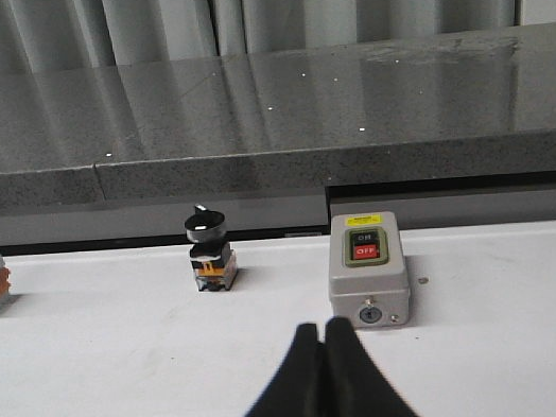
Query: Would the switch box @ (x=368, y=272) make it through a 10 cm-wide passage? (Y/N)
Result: Y.
